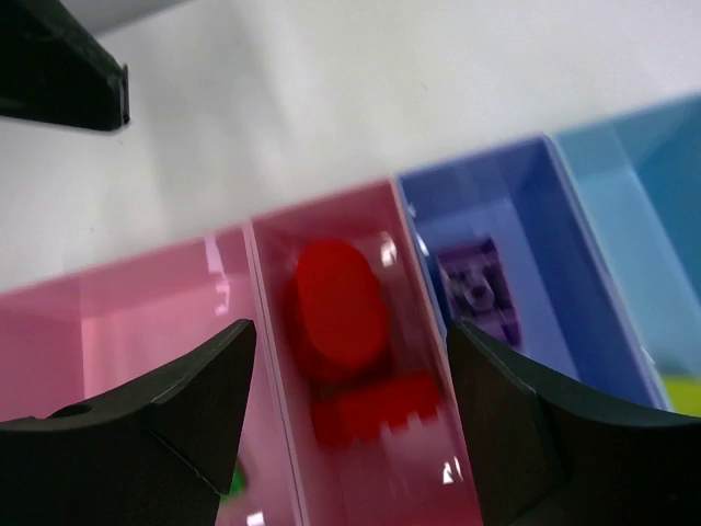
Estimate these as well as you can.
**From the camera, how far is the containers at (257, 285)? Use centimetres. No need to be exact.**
Its depth is about 20 centimetres.

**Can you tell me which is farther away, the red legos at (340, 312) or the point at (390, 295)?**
The point at (390, 295) is deeper.

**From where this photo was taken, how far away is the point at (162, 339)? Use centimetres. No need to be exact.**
Looks like 27 centimetres.

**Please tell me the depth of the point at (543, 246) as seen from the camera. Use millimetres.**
Its depth is about 239 millimetres.

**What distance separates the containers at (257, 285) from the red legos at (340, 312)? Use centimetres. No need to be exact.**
About 4 centimetres, straight-line.

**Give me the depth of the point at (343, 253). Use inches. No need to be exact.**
Around 8 inches.

